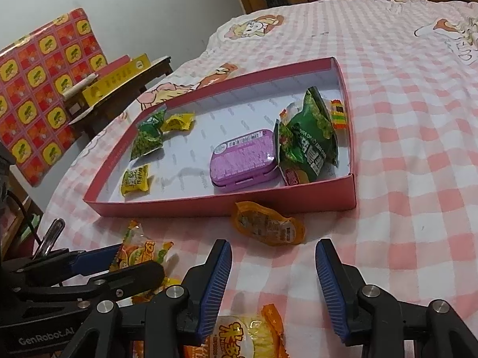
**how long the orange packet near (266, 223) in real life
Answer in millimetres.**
It's 48 millimetres long.

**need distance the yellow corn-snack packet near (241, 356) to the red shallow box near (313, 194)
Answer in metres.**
Around 0.096 metres.

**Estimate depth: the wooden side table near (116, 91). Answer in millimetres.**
I'd estimate 962 millimetres.

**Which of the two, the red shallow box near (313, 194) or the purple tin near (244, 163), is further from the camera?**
I think the purple tin.

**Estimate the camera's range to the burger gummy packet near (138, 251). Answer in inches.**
Close to 6.1 inches.

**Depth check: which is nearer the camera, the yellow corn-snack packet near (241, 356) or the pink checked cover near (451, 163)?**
The yellow corn-snack packet is closest.

